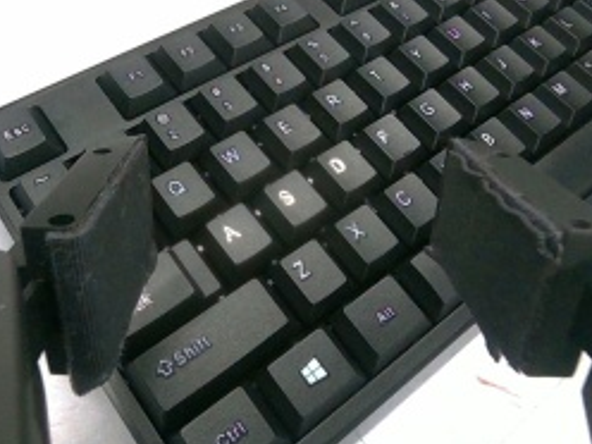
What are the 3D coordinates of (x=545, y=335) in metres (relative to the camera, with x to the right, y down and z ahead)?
(0.037, 0.017, 0.079)

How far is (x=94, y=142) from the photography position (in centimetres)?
14.3

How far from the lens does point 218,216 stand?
0.138 meters

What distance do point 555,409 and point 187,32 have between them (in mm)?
156

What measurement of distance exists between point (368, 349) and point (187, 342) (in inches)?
1.71

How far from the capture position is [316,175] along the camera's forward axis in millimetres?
148

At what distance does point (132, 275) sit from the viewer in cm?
9.4

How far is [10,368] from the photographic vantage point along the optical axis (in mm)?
54

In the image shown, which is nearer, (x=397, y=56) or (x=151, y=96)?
(x=151, y=96)

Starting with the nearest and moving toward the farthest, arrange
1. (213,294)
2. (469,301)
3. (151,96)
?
(469,301), (213,294), (151,96)

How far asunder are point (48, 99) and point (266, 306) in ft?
0.291

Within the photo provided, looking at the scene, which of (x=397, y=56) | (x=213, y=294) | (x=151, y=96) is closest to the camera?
(x=213, y=294)

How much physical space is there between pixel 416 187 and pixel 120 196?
0.293 ft

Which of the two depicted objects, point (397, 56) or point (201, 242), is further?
point (397, 56)

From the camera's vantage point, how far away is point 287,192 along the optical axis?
141 millimetres

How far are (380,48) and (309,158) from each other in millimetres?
52

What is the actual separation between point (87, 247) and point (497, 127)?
135 mm

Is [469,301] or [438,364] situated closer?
[469,301]

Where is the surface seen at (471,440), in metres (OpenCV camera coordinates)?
(0.045, 0.057, 0.138)

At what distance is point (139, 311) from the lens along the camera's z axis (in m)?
0.120

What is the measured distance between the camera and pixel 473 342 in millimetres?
151

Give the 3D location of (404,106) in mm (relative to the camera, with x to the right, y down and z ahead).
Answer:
(33, -36, 164)

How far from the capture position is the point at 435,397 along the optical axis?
14.2cm
